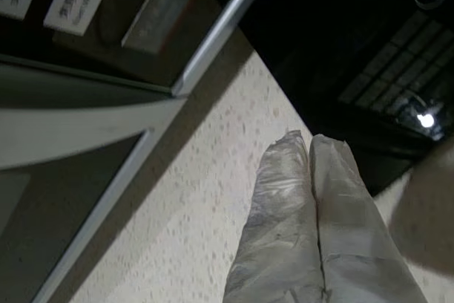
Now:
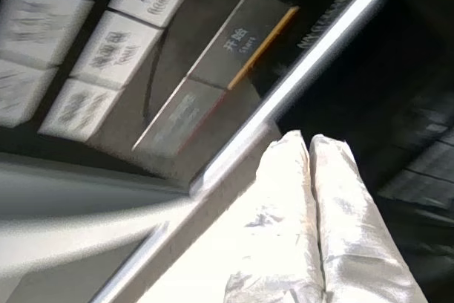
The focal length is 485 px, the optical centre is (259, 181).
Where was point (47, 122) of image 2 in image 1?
[49, 15]
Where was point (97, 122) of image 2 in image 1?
[91, 16]
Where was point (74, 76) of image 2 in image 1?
out of view
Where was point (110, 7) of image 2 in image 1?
out of view
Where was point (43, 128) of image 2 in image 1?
[47, 21]
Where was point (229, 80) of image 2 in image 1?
out of view
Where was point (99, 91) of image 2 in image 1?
out of view
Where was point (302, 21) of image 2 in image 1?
out of view
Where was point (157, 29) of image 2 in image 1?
out of view
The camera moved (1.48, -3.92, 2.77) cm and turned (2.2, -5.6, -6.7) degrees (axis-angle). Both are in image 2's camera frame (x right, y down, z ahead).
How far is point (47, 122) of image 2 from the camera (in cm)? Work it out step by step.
In image 1: (49, 15)
Lens distortion: small
With the camera's turn undone = (49, 15) rotated by (-2.2, 5.6, 6.7) degrees = (124, 21)
Disparity in y = 21 - 122 = -101 px
Pixels from centre = 21 - 181 = -160 px
Depth = (focal length * move down - pixels from centre * move ahead) / disparity = (485 * (-3.92) - (-160) * 2.77) / (-101) = (-1901.2 - (-443.2)) / (-101) = -1458 / (-101) = 14.4 cm
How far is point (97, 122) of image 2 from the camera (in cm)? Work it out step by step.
In image 1: (91, 16)
Lens distortion: small
With the camera's turn undone = (91, 16) rotated by (-2.2, 5.6, 6.7) degrees = (162, 26)
Disparity in y = 26 - 122 = -96 px
Pixels from centre = 26 - 181 = -155 px
Depth = (focal length * move down - pixels from centre * move ahead) / disparity = (485 * (-3.92) - (-155) * 2.77) / (-96) = (-1901.2 - (-429.35)) / (-96) = -1471.85 / (-96) = 15.3 cm
